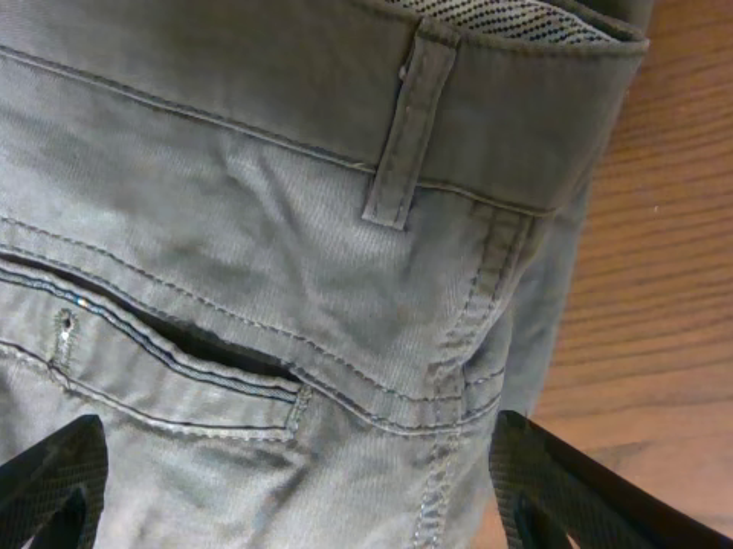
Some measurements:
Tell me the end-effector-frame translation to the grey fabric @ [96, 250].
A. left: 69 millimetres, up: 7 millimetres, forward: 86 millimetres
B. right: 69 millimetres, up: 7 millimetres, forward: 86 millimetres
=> A
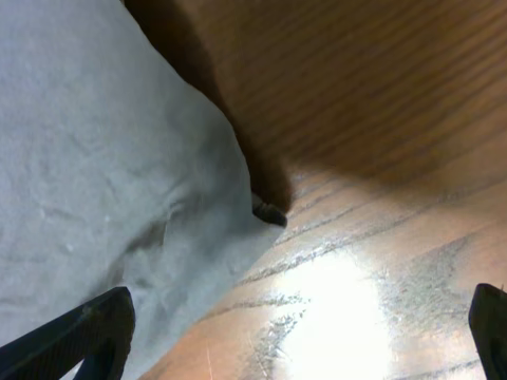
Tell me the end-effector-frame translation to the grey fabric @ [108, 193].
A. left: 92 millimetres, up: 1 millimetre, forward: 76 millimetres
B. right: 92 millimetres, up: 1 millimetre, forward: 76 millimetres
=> A
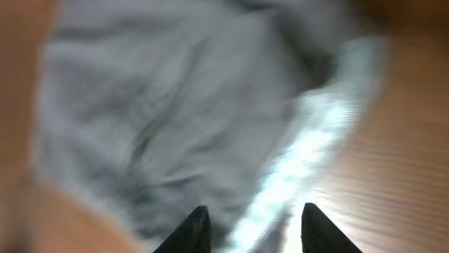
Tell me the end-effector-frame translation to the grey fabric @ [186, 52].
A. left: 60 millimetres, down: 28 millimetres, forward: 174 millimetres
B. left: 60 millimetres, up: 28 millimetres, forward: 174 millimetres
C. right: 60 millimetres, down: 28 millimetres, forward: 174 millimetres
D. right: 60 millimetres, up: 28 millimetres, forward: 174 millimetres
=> B
